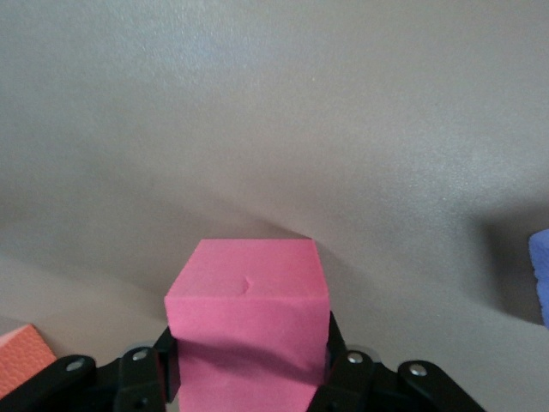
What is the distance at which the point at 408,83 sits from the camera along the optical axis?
155 mm

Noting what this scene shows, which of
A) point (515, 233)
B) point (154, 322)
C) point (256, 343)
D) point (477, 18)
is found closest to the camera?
point (256, 343)

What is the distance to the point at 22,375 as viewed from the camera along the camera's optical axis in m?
0.179

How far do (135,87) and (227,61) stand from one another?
4.6 cm

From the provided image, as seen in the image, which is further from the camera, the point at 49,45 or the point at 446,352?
the point at 446,352

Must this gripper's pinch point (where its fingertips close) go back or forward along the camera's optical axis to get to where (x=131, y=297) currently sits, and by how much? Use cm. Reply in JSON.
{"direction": "forward", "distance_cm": 2.4}

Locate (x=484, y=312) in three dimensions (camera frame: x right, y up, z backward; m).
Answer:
(0.116, -0.057, -0.184)

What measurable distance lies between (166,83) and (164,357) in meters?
0.121

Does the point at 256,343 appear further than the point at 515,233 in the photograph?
No

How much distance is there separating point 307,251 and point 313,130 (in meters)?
0.058

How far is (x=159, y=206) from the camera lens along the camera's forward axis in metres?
0.174

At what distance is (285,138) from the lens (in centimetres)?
16.3

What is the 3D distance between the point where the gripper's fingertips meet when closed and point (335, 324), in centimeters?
4.4

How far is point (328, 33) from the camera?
0.150 m

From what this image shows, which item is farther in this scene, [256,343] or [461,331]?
[461,331]

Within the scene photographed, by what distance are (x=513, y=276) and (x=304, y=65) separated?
0.156m

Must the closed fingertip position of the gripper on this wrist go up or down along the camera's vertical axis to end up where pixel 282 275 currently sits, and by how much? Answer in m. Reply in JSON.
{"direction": "up", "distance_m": 0.036}

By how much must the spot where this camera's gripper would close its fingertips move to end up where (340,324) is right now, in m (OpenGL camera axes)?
(0.047, -0.003, -0.025)

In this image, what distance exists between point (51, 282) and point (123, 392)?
0.134 meters

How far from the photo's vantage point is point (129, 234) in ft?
0.587

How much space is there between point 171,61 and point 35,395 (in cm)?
13.8

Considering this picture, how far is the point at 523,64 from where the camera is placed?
0.496ft

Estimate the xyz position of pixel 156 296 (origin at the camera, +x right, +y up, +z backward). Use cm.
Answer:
(-6.8, -4.9, -18.8)

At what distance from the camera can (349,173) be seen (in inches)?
6.56

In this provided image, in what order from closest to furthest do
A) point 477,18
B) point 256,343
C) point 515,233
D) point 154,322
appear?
1. point 256,343
2. point 477,18
3. point 515,233
4. point 154,322

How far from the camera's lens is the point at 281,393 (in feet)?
0.419

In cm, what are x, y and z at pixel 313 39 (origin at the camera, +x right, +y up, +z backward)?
(1.7, 7.8, -15.1)
